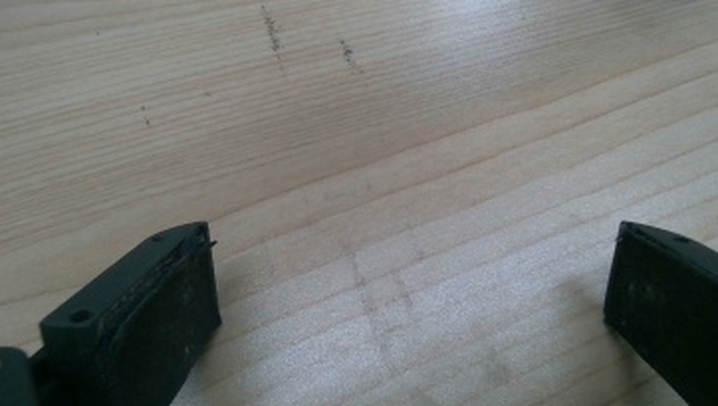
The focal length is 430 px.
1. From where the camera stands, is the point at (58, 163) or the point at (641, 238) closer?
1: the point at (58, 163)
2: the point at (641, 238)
2: the point at (641, 238)
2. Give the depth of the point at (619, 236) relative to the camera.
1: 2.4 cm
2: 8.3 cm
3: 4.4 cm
2: 8.3 cm
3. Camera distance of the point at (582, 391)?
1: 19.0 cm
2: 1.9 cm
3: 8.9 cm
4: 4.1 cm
3: 8.9 cm
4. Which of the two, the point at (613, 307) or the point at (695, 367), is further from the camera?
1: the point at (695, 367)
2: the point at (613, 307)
2: the point at (613, 307)
